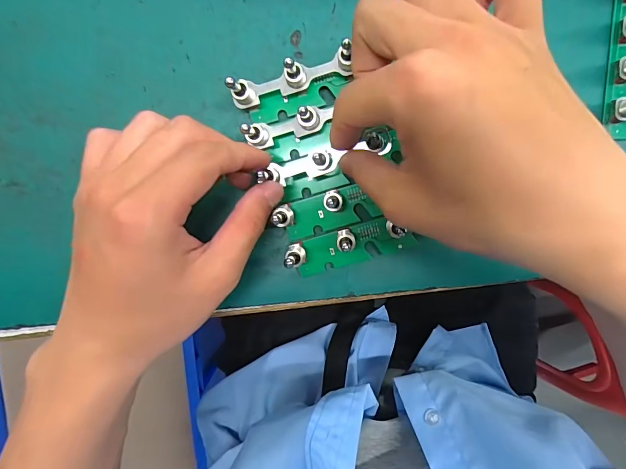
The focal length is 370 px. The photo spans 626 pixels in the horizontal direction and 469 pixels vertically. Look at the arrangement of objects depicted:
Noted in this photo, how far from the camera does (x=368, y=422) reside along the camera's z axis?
0.281m

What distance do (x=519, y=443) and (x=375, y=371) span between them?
0.531 ft

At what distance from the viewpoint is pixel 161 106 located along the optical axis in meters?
0.243

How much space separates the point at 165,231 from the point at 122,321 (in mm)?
43

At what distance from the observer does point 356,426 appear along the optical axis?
25.1 centimetres

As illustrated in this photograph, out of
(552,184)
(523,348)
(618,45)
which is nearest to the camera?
(552,184)

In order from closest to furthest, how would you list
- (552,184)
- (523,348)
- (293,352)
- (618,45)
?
(552,184), (618,45), (293,352), (523,348)

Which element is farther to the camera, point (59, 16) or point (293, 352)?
point (293, 352)

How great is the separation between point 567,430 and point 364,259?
0.183 metres

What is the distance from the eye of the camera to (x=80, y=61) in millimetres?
247

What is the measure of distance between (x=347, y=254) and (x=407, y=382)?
0.401 feet

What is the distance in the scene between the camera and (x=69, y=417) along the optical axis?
181 mm

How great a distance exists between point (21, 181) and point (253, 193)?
0.154m

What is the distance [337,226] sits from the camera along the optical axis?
24.4 cm

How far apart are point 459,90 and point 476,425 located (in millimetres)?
215

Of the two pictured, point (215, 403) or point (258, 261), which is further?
point (215, 403)

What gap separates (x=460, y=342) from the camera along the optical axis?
39.6cm

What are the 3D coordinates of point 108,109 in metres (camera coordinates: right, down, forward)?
(-0.127, -0.078, 0.245)

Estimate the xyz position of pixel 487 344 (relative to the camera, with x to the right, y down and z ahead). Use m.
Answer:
(0.187, 0.118, 0.389)

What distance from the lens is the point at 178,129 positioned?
0.191m

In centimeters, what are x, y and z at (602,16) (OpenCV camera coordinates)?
(19.3, -14.5, 23.7)

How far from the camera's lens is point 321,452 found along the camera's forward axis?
22.7 centimetres
